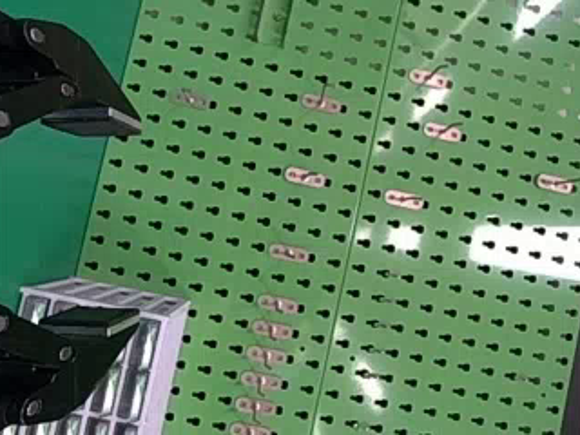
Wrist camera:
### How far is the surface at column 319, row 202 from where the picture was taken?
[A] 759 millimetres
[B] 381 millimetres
A

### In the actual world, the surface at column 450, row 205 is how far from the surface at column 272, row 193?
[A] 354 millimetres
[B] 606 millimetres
A

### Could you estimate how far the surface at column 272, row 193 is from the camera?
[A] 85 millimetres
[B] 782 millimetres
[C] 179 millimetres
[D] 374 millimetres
B

